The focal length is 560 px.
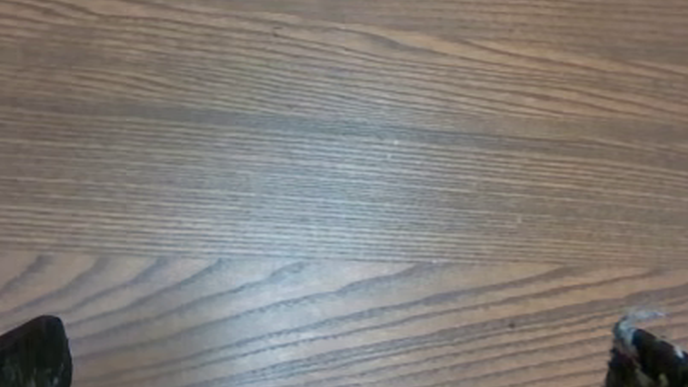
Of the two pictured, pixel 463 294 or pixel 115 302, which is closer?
pixel 115 302

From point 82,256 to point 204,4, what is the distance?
0.569 ft

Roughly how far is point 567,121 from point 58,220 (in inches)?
13.43

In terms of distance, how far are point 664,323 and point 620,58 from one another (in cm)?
20.0

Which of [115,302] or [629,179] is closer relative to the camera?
[115,302]

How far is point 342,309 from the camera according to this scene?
0.33 meters

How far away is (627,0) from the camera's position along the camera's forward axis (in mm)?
445

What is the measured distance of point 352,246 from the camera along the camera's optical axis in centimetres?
34.2

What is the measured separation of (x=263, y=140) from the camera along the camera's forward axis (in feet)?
1.13

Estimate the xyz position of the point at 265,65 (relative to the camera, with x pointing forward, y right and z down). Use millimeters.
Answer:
(355, -51, -83)

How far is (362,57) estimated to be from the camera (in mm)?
374

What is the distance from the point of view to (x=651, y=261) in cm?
39.1

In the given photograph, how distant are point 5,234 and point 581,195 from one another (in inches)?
14.20

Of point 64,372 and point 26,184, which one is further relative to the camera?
point 26,184

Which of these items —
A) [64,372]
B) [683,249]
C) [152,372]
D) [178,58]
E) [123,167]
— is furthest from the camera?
[683,249]

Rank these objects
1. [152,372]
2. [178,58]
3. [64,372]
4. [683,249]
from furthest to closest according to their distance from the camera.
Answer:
[683,249] > [178,58] > [152,372] > [64,372]

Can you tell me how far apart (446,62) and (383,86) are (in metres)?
0.05

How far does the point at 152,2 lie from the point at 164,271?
171 millimetres

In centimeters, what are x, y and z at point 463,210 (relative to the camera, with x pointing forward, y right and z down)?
(36.5, 7.8, 1.1)

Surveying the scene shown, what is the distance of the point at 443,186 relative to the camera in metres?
0.36

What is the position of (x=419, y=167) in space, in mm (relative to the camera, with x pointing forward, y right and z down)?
(365, 49, -17)

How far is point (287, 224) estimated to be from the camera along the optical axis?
33.5cm

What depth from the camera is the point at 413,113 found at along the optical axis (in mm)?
373
